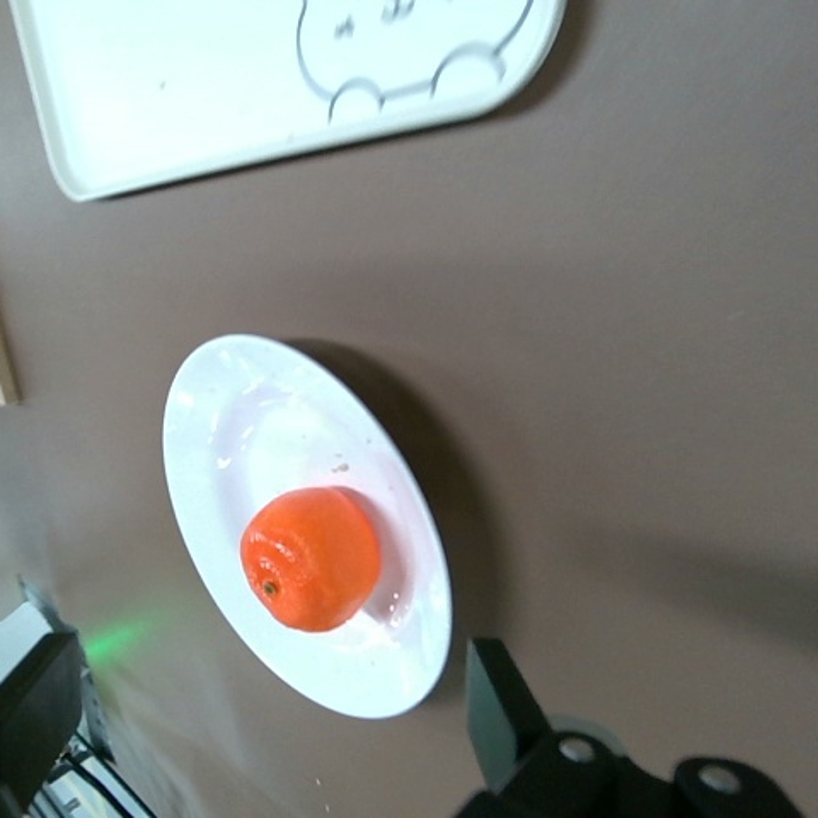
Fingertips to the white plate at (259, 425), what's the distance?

8.9 inches.

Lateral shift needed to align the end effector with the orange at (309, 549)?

0.2 inches to the right.

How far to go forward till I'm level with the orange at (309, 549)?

5.8 inches.

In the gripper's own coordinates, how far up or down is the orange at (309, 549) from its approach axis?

0.9 inches down.

